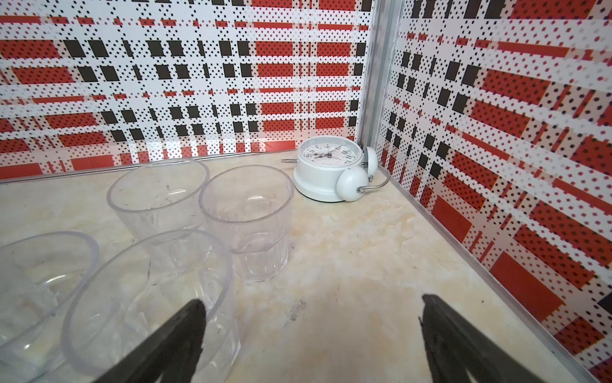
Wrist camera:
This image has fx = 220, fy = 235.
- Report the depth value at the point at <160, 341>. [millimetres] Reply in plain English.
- It's roughly 72 mm from the lens.
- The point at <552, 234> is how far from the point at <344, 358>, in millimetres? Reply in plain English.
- That's roughly 253 mm.
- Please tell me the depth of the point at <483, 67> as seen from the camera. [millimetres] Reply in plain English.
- Maybe 275 mm.
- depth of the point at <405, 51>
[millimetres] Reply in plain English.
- The depth is 399 mm.
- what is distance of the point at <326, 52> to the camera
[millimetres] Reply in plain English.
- Approximately 436 mm.
